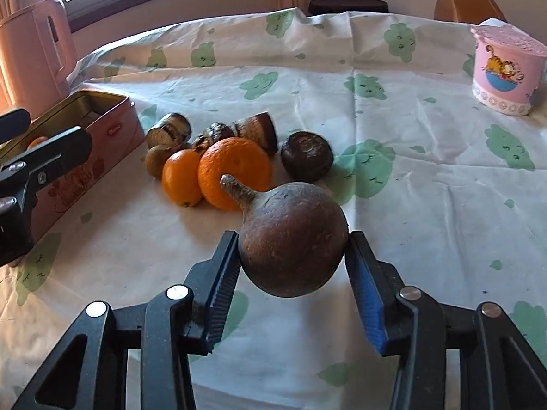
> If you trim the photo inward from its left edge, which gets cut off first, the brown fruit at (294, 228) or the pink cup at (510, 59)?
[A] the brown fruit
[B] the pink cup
A
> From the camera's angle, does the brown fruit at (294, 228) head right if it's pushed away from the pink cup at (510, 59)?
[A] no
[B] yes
A
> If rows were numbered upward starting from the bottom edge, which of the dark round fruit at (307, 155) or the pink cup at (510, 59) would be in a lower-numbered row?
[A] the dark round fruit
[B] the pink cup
A
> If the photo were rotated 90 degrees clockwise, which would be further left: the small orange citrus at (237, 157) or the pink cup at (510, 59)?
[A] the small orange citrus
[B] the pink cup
A
